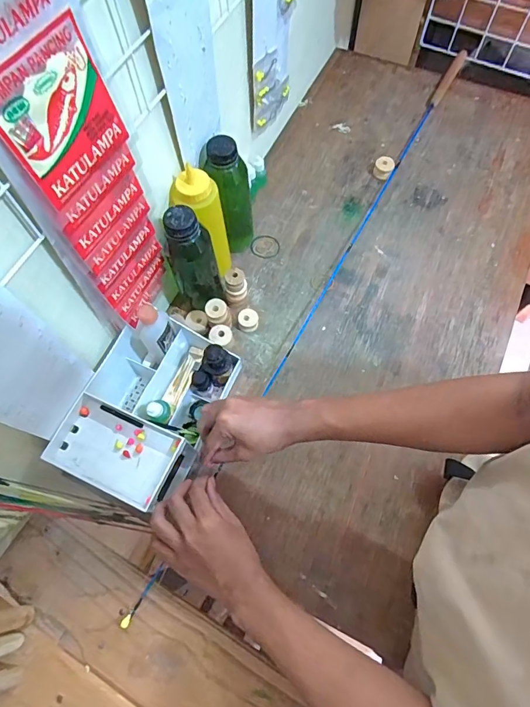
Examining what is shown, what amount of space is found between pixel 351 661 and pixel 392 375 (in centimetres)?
37.0

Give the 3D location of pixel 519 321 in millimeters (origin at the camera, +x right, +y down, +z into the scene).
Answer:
(898, -112, 1484)

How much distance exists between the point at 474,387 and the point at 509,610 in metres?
0.184

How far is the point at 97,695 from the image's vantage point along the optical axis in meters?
0.411

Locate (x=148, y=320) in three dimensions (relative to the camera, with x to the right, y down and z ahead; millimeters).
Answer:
(-144, -41, 522)

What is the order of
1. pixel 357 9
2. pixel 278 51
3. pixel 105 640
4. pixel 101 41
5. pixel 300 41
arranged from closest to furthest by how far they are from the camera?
pixel 101 41 < pixel 105 640 < pixel 278 51 < pixel 300 41 < pixel 357 9

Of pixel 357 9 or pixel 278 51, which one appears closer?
pixel 278 51

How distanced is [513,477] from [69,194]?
1.401ft

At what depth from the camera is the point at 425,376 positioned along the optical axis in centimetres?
62.1

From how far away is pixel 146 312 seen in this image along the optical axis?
1.712ft

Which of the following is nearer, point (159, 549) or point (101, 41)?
point (101, 41)

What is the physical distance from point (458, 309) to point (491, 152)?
0.360 metres

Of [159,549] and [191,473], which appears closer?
[159,549]

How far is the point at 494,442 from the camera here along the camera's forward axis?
1.238 ft

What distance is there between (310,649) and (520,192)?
79.3cm

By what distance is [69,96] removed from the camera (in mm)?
319

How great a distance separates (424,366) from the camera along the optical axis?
2.059 ft

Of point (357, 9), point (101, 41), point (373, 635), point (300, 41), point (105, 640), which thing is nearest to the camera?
point (101, 41)

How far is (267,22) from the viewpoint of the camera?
56.7 centimetres

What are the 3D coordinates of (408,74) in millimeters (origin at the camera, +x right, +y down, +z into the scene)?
(297, -580, 875)

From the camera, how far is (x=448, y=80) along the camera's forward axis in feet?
2.827

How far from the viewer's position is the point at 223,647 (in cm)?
42.6

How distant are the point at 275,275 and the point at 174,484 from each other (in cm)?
35.9
